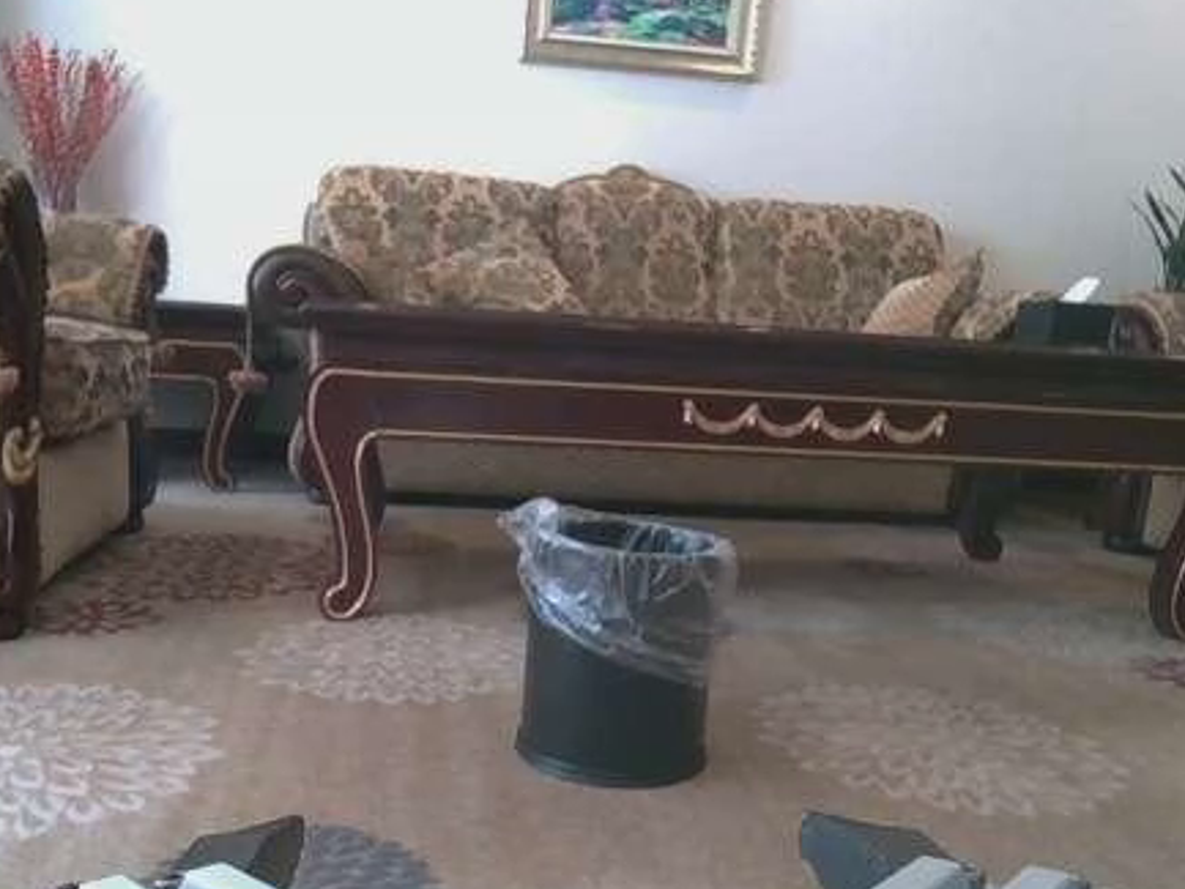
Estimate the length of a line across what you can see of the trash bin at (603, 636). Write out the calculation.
Real size ≈ 32.2 cm
Opposite edges: (579, 781), (624, 517)
Apparent size = √((624 - 579)² + (781 - 517)²) = 268 px
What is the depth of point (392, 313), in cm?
165.8
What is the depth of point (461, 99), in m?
3.559
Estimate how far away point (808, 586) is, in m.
2.249
